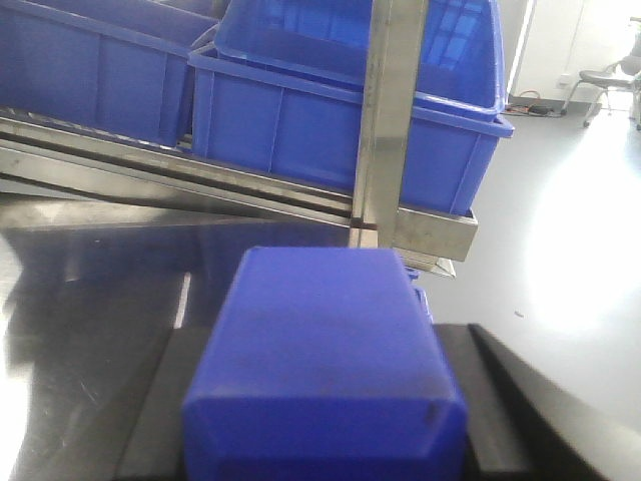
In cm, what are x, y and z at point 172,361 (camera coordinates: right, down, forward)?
(-2.8, 2.6, 9.3)

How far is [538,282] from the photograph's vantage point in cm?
208.0

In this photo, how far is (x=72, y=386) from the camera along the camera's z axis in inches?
15.80

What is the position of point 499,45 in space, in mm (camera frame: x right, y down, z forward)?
(284, -284, 792)

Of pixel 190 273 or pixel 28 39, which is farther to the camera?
pixel 28 39

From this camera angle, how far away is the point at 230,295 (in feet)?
0.325

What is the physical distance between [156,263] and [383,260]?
518 mm

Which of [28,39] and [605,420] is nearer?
[605,420]

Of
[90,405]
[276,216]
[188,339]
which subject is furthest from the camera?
[276,216]

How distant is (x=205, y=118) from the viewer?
74.0 cm

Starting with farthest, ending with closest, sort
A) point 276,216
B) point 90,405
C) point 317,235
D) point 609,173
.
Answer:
1. point 609,173
2. point 276,216
3. point 317,235
4. point 90,405

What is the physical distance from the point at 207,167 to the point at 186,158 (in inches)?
1.34

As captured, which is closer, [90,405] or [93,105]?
[90,405]

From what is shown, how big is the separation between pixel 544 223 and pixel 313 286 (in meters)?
2.764

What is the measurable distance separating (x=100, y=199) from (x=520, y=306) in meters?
1.634

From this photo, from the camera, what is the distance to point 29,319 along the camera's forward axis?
0.474 m

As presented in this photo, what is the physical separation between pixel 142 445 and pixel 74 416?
358mm

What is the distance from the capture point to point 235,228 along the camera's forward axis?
67.9cm

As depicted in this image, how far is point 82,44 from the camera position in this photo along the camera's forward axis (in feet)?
2.443

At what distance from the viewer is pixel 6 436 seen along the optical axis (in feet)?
1.166

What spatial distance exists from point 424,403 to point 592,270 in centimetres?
244.0

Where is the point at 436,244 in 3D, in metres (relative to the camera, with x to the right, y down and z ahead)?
(0.177, 0.030, 0.757)

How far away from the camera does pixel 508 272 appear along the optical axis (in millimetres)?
2131
